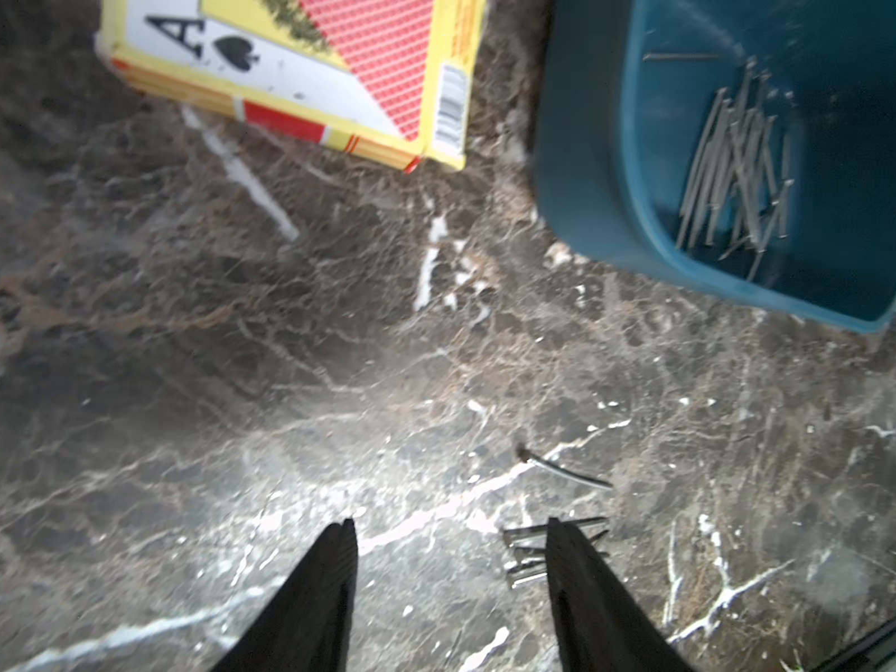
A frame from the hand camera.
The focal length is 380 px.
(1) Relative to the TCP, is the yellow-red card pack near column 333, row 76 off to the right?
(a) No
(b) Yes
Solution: (a) No
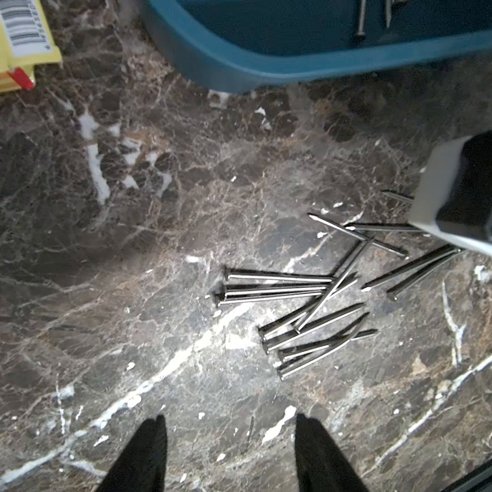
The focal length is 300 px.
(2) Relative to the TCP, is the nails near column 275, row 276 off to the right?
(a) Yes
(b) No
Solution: (a) Yes
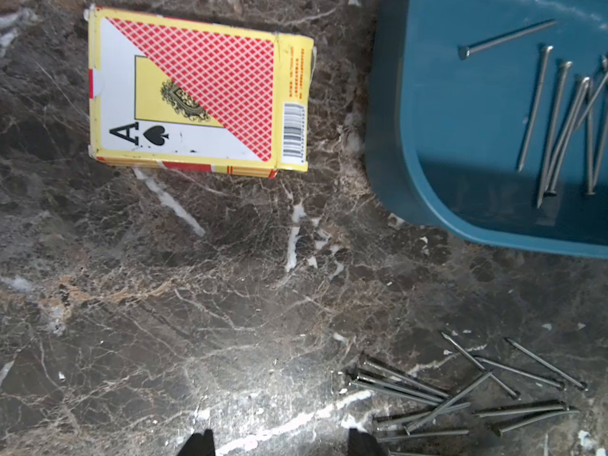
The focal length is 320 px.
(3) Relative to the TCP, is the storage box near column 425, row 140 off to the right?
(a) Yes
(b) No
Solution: (a) Yes
